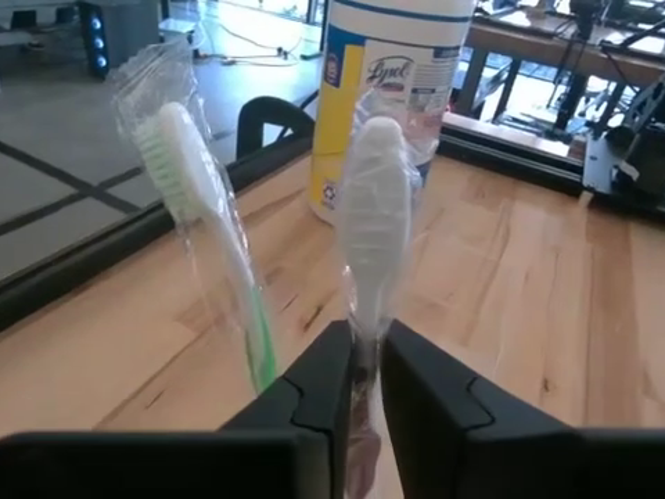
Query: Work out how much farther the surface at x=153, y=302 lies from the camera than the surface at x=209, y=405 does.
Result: 58 mm
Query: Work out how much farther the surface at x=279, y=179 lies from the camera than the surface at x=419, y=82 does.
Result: 144 mm
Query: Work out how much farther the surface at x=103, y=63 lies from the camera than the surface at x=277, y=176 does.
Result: 2845 mm
